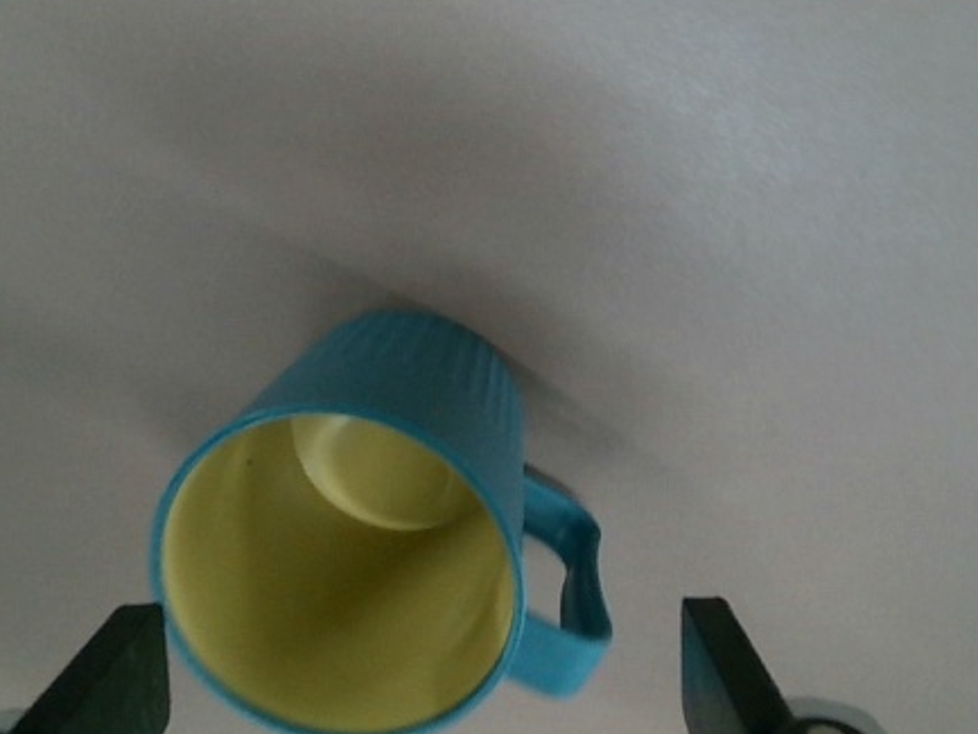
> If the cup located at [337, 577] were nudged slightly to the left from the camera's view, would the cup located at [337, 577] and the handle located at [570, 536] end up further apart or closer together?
Further apart.
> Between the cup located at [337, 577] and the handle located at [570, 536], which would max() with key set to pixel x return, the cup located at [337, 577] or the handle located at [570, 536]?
The handle.
